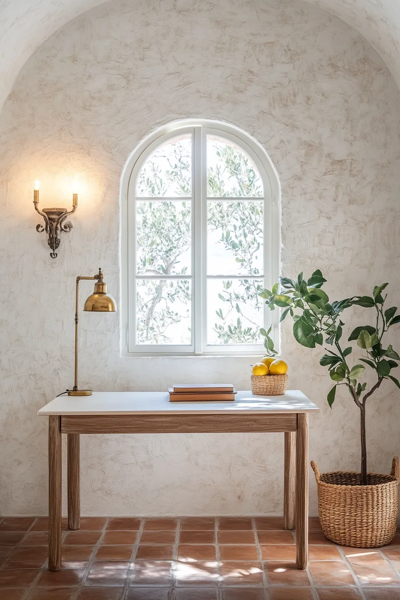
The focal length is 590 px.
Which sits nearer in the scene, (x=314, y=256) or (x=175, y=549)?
(x=175, y=549)

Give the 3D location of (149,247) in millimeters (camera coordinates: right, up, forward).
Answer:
(-319, 334, 3738)

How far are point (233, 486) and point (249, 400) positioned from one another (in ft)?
2.61

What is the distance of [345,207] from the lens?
11.9 ft

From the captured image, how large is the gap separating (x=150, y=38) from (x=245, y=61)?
1.97ft

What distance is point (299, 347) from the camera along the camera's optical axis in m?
3.62

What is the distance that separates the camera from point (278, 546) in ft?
10.3

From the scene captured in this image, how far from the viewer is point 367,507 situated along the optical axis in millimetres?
3145

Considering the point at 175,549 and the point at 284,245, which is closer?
the point at 175,549

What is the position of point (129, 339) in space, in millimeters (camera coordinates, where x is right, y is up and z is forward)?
(-445, -248, 3697)

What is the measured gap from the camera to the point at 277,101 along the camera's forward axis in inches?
142

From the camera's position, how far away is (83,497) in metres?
3.60

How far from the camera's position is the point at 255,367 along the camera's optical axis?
3.24 m

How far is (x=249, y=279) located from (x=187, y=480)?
51.3 inches

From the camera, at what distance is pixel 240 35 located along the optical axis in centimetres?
362

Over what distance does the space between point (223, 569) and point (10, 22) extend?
9.98ft

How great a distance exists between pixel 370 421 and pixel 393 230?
118cm

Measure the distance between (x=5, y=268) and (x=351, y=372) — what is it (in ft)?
7.02

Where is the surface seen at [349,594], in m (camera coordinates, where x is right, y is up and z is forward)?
(0.66, -1.30, 2.59)

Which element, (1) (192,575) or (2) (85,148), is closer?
(1) (192,575)

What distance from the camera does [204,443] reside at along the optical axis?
11.8 feet
